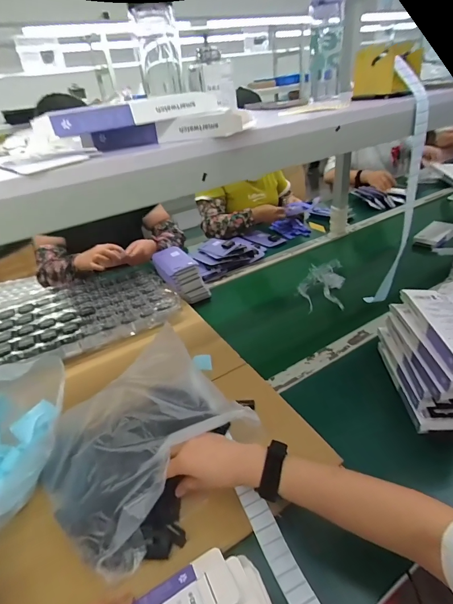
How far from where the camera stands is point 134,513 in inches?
16.29

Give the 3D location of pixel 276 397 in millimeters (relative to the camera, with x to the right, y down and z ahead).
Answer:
(93, 175, 608)

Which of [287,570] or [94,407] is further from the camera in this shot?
[94,407]

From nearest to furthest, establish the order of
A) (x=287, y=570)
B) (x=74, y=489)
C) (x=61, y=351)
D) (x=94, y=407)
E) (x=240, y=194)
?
(x=287, y=570), (x=74, y=489), (x=94, y=407), (x=61, y=351), (x=240, y=194)

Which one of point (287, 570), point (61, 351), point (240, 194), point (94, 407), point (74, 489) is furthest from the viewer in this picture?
point (240, 194)

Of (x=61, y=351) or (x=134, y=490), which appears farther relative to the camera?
(x=61, y=351)

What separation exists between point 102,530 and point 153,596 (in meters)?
0.093

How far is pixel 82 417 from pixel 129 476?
0.470ft

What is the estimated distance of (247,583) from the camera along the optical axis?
38.0cm

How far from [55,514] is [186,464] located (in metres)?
0.198

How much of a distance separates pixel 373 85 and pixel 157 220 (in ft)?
2.735

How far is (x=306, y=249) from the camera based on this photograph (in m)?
1.127

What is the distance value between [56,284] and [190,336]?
53.5 centimetres

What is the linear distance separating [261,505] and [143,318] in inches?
19.84

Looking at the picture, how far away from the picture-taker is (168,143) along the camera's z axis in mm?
414

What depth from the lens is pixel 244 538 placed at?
0.431 metres

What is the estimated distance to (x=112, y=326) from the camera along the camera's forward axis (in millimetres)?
795

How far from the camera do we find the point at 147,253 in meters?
1.055

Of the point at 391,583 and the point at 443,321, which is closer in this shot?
the point at 391,583

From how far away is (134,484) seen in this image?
1.373 ft

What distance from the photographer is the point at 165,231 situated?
124.5 cm

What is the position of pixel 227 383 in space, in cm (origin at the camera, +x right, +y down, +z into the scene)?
(0.2, 17.0, 69.5)

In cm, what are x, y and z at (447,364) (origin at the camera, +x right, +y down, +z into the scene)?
(30.9, 8.8, 46.3)
